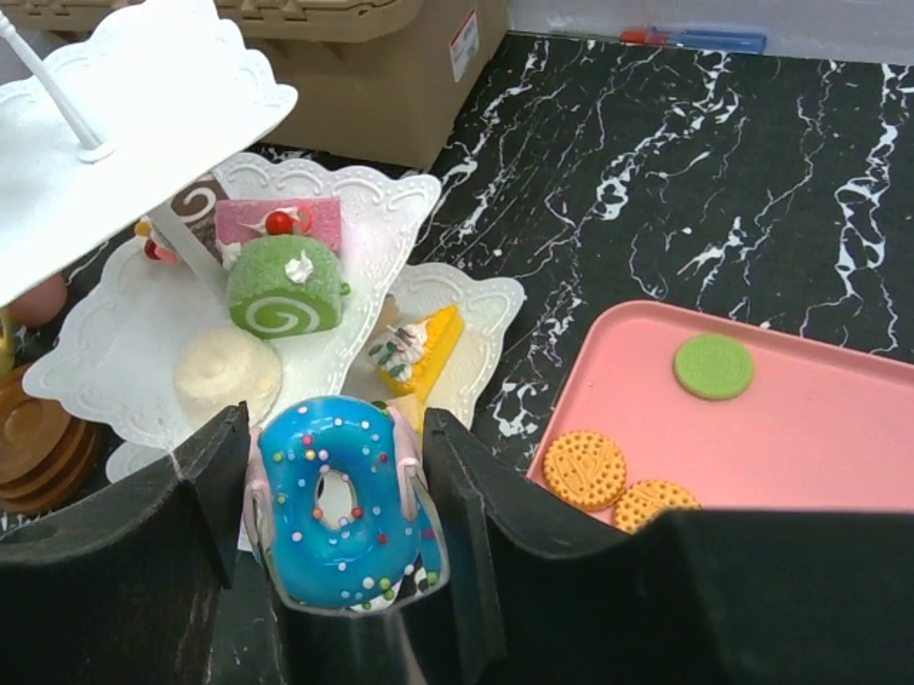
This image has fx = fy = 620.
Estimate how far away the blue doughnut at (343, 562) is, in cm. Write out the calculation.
Real span ~ 4.0 cm
Edge pixels: (275, 512), (398, 490)
Span in the image = sqrt((398 - 275)**2 + (512 - 490)**2) = 125 px
Depth = focal length * real span / span in the image = 620 * 4.0 / 125 = 19.8 cm
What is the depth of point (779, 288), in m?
0.405
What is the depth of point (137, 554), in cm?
7.4
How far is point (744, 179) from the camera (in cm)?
45.5
